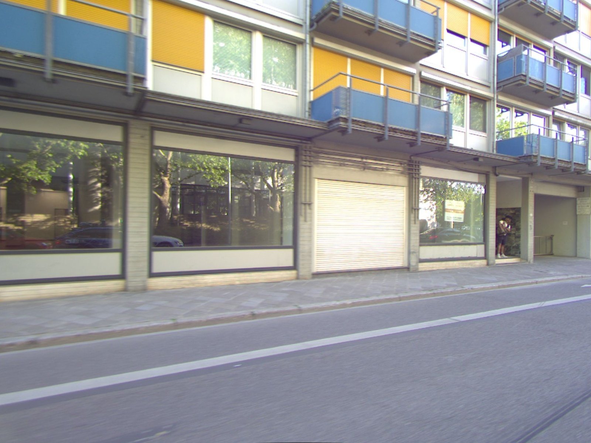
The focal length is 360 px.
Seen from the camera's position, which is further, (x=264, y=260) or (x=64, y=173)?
(x=64, y=173)

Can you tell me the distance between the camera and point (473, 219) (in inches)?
542

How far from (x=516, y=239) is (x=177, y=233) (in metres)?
17.4

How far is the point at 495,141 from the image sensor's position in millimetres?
13300

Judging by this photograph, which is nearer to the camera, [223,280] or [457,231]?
[223,280]

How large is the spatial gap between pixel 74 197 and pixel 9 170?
4121 millimetres

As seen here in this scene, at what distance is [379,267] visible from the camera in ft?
35.6

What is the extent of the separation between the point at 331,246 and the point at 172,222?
13875 mm

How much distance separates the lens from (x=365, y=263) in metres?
10.7

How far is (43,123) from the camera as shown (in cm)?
692

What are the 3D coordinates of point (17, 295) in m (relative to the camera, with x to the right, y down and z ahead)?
(-5.03, 1.29, 6.70)

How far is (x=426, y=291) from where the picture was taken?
8425mm

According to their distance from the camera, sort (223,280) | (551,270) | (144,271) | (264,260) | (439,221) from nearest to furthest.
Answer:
(144,271), (223,280), (264,260), (551,270), (439,221)

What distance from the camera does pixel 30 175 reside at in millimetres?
16809

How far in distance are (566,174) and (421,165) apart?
865 centimetres

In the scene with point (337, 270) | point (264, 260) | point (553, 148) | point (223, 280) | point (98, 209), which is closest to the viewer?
point (223, 280)

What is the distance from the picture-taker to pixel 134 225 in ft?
24.8

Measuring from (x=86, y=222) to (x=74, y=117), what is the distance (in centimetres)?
1400

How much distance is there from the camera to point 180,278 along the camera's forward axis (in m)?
8.09

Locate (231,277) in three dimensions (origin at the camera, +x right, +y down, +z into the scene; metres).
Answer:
(-1.53, 1.27, 8.67)

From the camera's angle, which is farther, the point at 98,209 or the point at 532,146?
the point at 98,209

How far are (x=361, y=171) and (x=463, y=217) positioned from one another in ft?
19.5

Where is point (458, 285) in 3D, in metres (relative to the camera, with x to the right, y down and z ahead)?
(4.09, 1.54, 9.04)
